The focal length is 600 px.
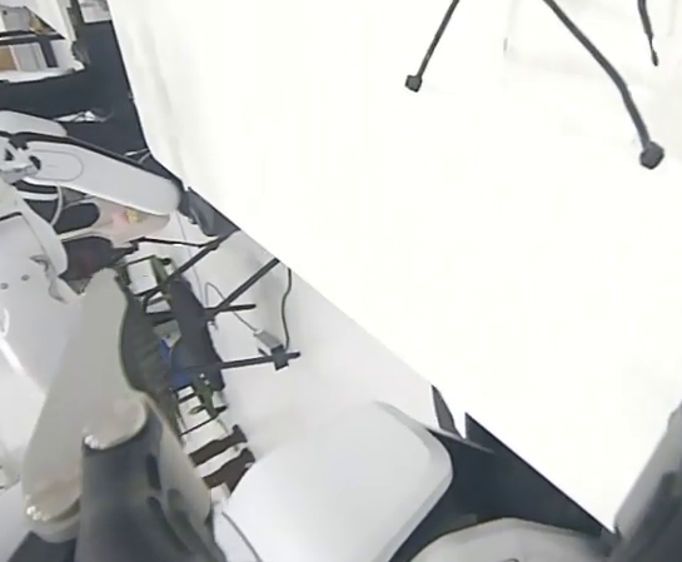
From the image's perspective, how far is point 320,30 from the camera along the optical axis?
304 mm

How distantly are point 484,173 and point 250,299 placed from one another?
10.123ft

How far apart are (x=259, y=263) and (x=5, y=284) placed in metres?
2.288

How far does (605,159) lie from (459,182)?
0.256 feet

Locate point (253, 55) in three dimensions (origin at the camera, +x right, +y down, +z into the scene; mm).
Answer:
(-54, -158, 393)

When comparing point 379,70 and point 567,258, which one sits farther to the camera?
point 379,70

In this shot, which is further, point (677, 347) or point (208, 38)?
point (208, 38)

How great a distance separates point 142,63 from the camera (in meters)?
0.648

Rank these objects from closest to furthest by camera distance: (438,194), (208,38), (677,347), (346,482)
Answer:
(677,347) → (438,194) → (208,38) → (346,482)

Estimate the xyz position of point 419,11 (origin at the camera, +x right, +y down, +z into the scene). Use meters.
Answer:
(0.036, -0.115, 0.229)

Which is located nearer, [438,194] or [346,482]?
[438,194]

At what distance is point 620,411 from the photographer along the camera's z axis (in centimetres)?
20.6

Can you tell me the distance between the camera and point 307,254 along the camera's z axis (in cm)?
42.8

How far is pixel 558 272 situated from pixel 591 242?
2.2 centimetres

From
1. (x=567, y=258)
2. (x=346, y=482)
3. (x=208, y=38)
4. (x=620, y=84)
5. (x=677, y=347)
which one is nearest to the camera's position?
(x=620, y=84)

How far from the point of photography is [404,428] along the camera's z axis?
60.6 cm

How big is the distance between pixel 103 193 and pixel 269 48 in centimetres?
175.5

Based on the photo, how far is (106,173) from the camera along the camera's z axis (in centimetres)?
194.5

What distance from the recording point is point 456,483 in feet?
1.884

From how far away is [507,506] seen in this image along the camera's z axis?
57.1cm

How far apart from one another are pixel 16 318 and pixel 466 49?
56.1 centimetres

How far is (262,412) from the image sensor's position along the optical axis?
13.303ft

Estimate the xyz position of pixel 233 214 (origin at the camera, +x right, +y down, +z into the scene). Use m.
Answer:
(-0.092, -0.066, 0.552)
